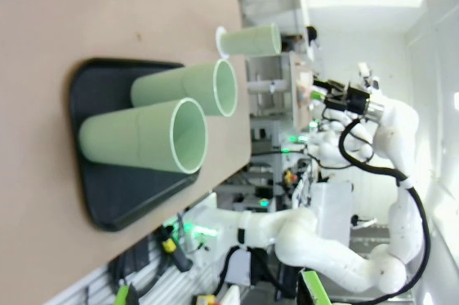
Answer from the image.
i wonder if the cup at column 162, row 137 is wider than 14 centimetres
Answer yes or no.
No.

